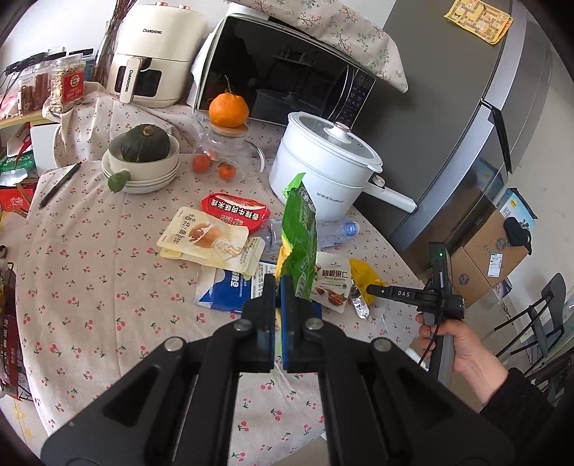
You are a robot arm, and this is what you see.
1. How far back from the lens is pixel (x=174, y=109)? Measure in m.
0.490
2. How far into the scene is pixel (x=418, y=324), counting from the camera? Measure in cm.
36.6
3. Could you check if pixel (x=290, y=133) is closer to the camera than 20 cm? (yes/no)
No.
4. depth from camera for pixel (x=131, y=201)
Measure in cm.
34.1
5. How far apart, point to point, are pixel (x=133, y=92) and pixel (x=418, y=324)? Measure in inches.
32.5
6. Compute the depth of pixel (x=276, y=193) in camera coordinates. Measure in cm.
49.4
